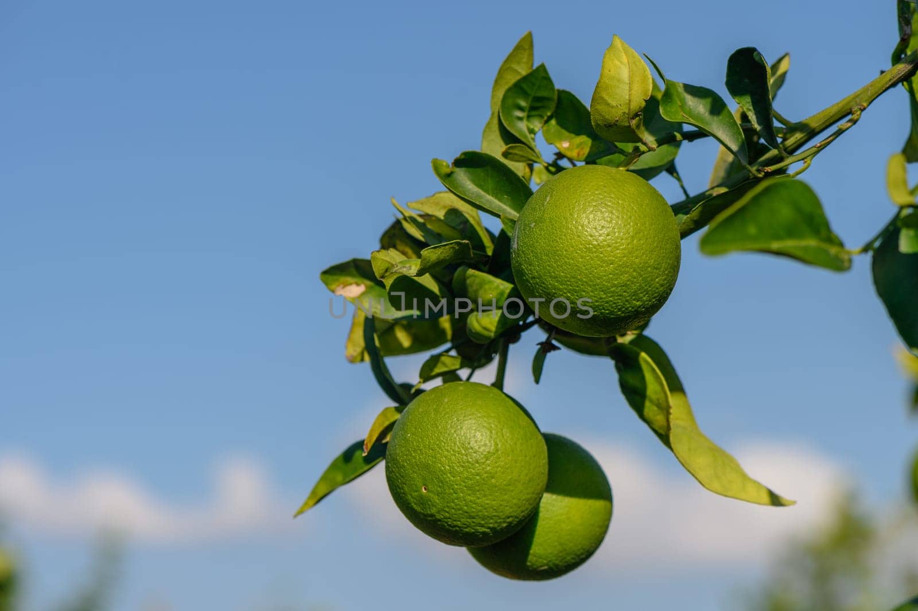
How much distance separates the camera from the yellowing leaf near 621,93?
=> Close to 538 mm.
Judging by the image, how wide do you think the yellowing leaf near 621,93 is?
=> My estimate is 23 mm.
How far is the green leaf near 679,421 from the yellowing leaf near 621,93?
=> 154 mm or so.
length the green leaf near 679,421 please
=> That's around 100 mm.
